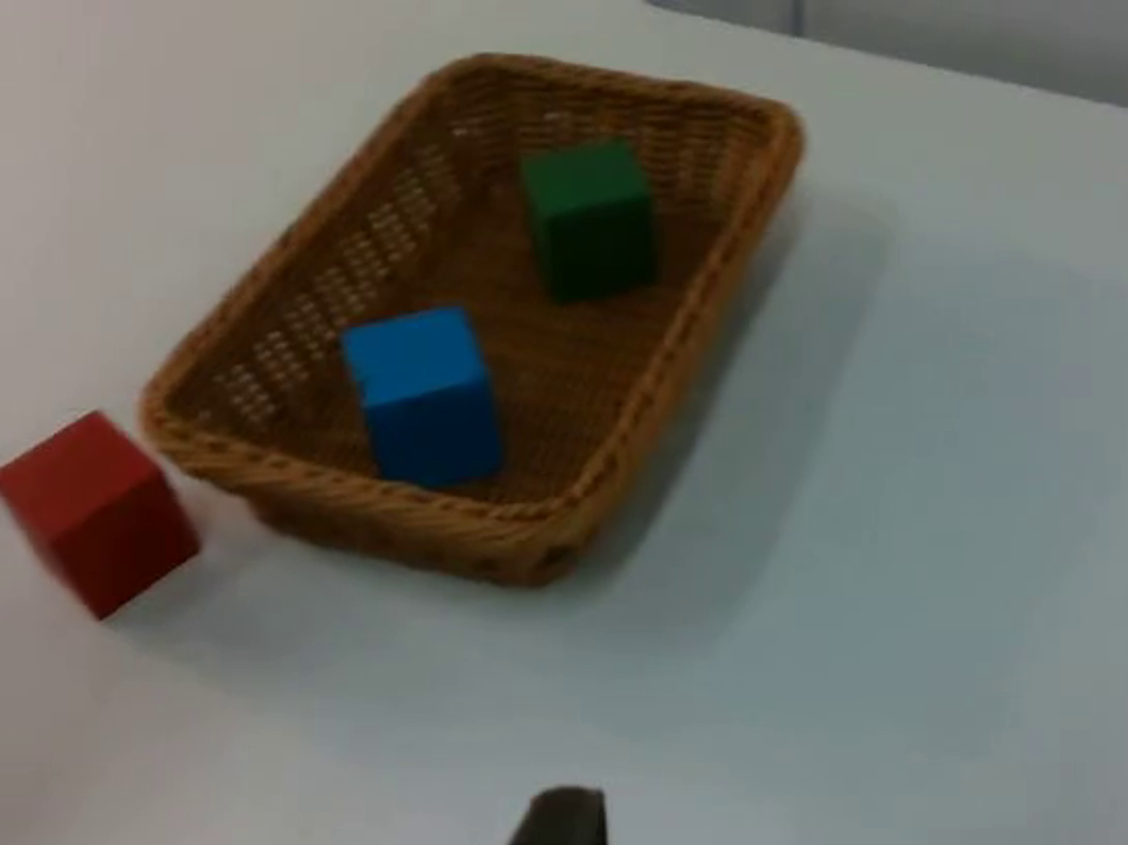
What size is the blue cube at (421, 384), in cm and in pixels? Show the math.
Real size ≈ 6.8 cm
Edge pixels: (402, 318), (451, 482)
Size in pixels = √((451 - 402)² + (482 - 318)²) = 171 px
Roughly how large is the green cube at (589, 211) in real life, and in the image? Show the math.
Real size ≈ 6.8 cm
Edge pixels: (579, 146), (604, 295)
Size in pixels = √((604 - 579)² + (295 - 146)²) = 151 px
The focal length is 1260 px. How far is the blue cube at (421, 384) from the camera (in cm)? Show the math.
Depth = focal length · real size / size in pixels = 1260 · 6.8 / 171 = 50.1 cm
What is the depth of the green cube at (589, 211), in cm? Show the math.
Depth = focal length · real size / size in pixels = 1260 · 6.8 / 151 = 56.7 cm
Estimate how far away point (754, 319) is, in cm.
59.7
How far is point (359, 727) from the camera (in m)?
0.46
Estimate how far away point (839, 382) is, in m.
0.56
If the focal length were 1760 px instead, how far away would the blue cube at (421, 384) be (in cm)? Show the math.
Depth = focal length · real size / size in pixels = 1760 · 6.8 / 171 = 70.0 cm
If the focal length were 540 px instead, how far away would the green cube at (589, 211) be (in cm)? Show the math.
Depth = focal length · real size / size in pixels = 540 · 6.8 / 151 = 24.3 cm
